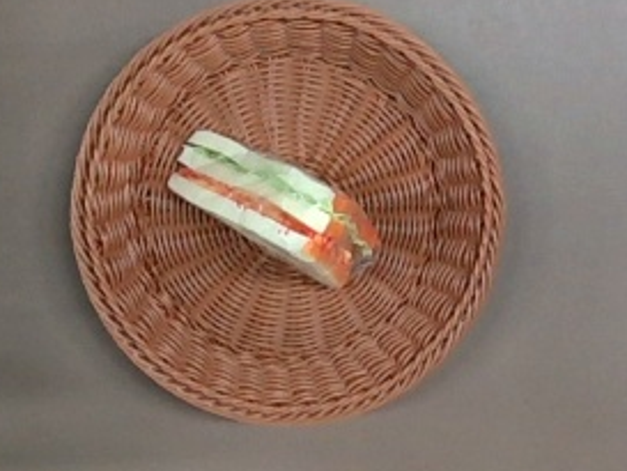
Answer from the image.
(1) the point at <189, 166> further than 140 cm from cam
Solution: No
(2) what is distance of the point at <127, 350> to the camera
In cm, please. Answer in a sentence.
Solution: That's 61.3 cm.
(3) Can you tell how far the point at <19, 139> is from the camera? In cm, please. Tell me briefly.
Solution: Estimated at 63.9 cm.
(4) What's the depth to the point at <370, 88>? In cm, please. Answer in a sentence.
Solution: The depth is 63.6 cm.
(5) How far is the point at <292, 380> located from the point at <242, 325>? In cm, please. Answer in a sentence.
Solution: It's about 5.5 cm.
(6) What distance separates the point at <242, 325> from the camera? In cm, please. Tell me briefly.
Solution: Maybe 65.6 cm.
